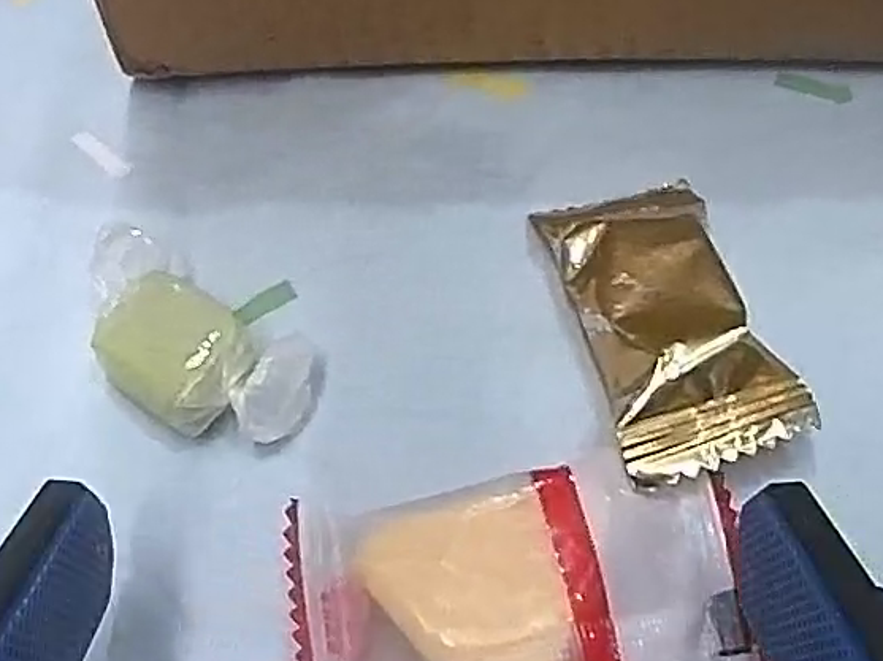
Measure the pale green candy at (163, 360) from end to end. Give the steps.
Physical size ≈ 2.0 cm
Edges: (136, 402), (207, 296)
Apparent size = √((207 − 136)² + (402 − 296)²) = 128 px
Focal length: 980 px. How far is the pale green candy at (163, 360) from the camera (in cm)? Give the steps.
Depth = focal length × physical size ÷ apparent size = 980 × 2.0 ÷ 128 = 15.3 cm
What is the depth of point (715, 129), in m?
0.174
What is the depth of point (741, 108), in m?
0.176
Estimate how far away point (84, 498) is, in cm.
11.0
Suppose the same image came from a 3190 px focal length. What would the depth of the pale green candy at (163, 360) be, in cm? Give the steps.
Depth = focal length × physical size ÷ apparent size = 3190 × 2.0 ÷ 128 = 49.8 cm
